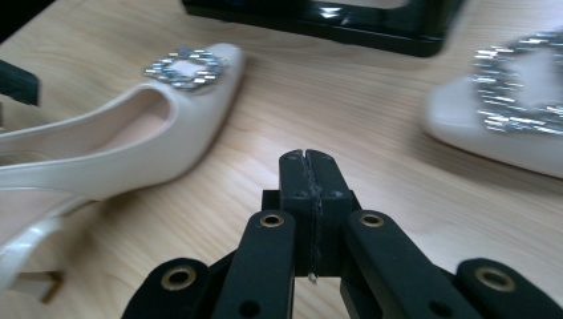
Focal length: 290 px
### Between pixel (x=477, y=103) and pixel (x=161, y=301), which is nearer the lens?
That would be pixel (x=161, y=301).

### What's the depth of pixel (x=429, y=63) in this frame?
Estimated at 7.6 inches.

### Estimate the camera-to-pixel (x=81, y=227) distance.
Depth: 8.1 inches.

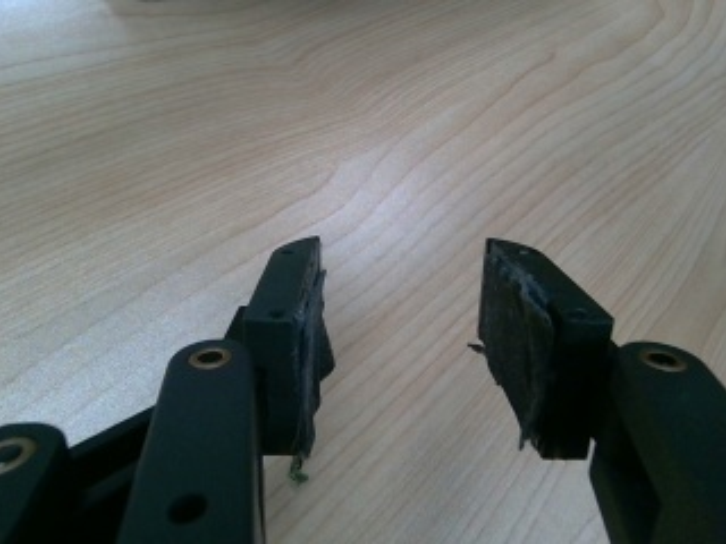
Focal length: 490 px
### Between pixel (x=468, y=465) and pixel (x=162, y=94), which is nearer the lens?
That would be pixel (x=468, y=465).

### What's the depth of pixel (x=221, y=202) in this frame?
Estimated at 6.1 inches.

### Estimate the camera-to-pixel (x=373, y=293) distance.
Depth: 6.2 inches.

